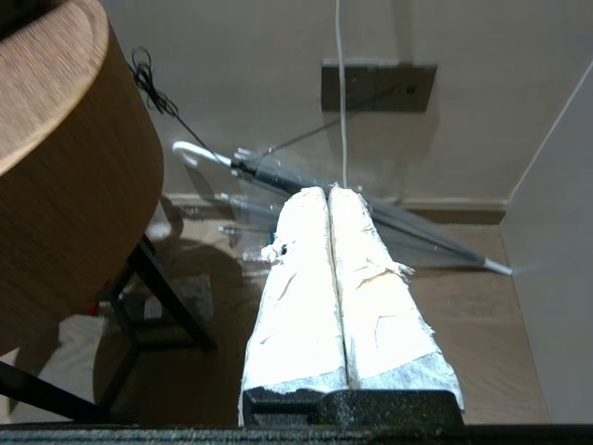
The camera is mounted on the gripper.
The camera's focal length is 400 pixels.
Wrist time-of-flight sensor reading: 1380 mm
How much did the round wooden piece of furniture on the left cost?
I can't tell from the photo.

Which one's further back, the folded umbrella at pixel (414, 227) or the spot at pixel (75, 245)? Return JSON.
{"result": "folded umbrella at pixel (414, 227)"}

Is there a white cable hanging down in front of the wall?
Yes, there is.

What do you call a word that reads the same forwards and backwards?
A word that reads the same in both directions is called a palindrome.

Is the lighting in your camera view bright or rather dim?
Rather dim

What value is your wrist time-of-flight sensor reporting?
My wrist time-of-flight sensor is reporting 1380 mm.

